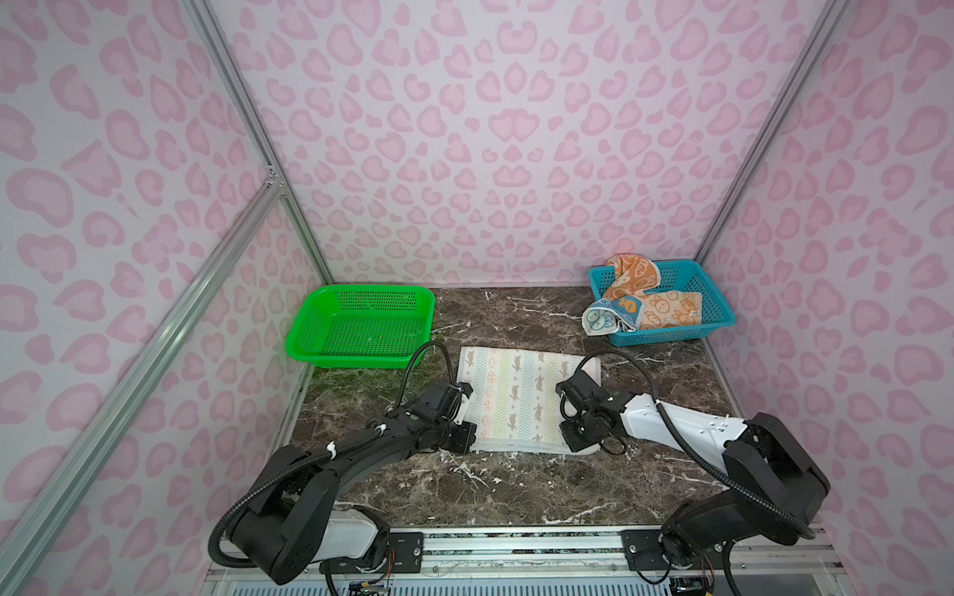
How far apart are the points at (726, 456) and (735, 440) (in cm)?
3.3
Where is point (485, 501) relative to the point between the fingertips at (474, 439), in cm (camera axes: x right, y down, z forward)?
2.8, 11.7, -5.7
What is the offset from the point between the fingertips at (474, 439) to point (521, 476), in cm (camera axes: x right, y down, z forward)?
11.0, 7.5, -2.6
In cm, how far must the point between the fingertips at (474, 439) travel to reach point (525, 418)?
14.2
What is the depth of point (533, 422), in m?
0.923
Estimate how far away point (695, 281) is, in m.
1.136
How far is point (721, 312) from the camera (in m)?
1.041
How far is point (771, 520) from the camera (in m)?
0.441
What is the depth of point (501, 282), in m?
1.258
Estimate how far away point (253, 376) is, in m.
0.889
